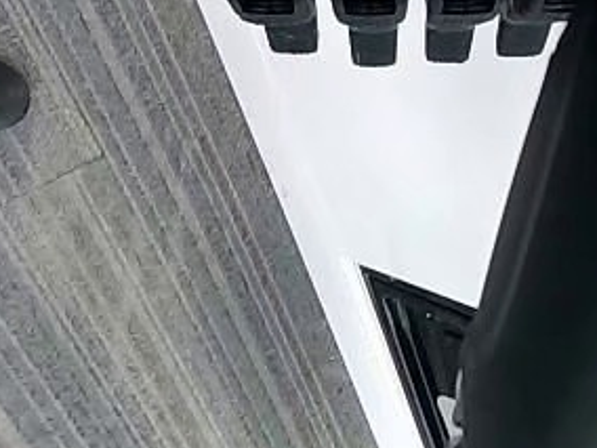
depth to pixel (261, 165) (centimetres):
77.1
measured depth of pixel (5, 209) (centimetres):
63.5
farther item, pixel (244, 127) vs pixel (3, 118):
pixel (244, 127)
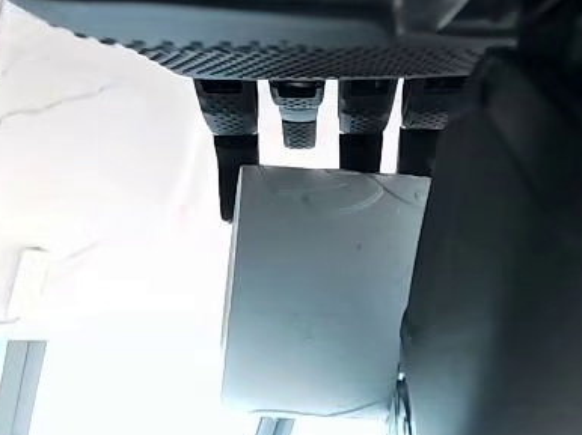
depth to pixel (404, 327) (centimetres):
8.0
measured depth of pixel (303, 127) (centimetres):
14.4
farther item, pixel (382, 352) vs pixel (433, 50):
pixel (382, 352)
